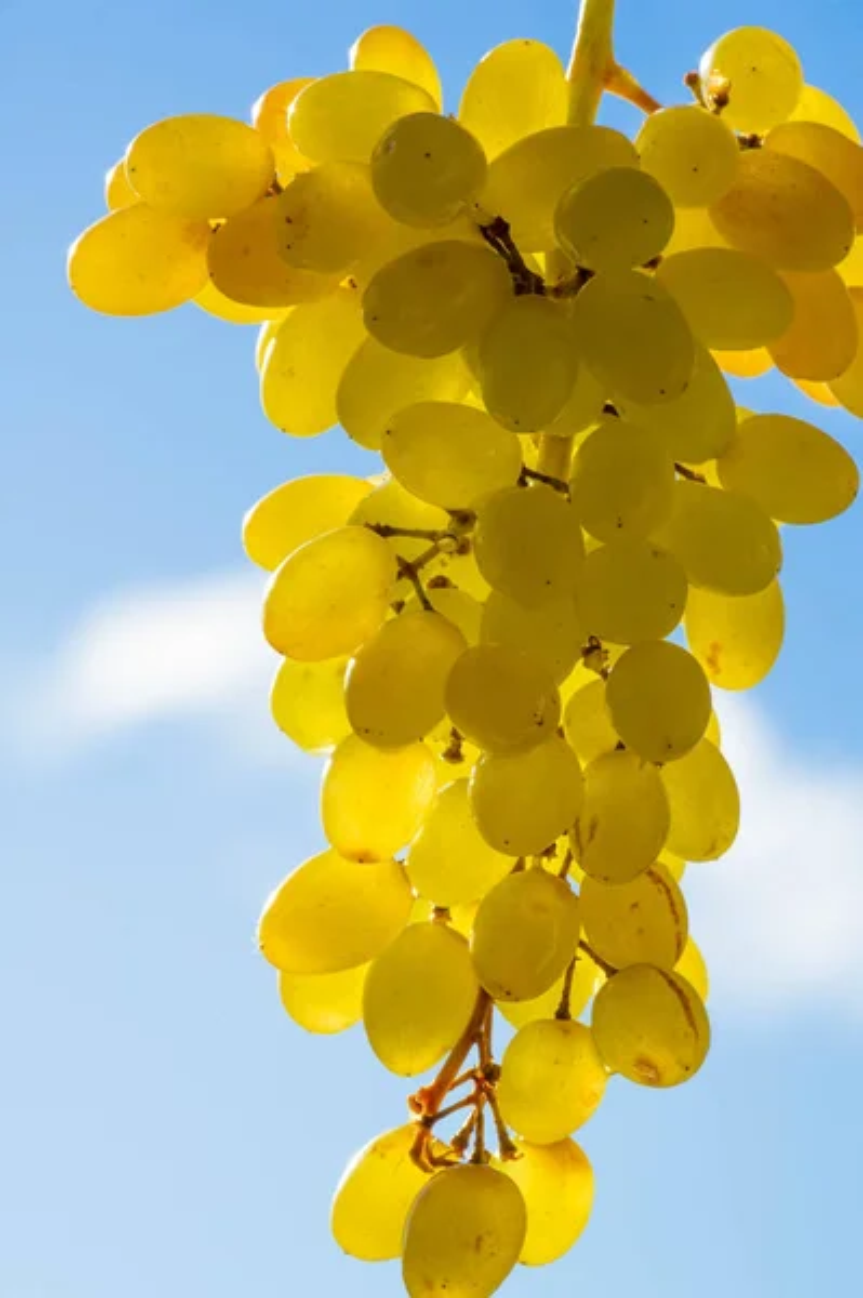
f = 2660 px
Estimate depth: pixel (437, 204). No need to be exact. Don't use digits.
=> three hundred eighty-three millimetres
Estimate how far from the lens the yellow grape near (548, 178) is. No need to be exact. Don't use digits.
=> three hundred ninety-one millimetres
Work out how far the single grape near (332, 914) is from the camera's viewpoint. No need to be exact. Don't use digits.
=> four hundred millimetres
